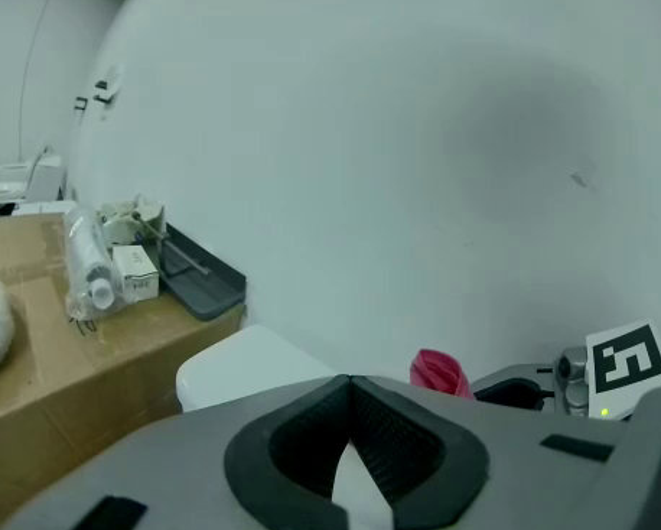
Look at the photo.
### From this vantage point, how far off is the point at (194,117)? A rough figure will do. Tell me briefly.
16 inches or so.

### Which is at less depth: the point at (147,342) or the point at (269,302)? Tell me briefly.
The point at (147,342) is in front.

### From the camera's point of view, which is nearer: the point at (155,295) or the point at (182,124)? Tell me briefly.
I'd say the point at (155,295).

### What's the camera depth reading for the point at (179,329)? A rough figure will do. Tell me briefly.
It's 11 inches away.

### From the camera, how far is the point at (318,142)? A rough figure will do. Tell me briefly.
12 inches from the camera.

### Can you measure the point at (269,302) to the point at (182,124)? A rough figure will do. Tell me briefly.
It comes to 19 inches.

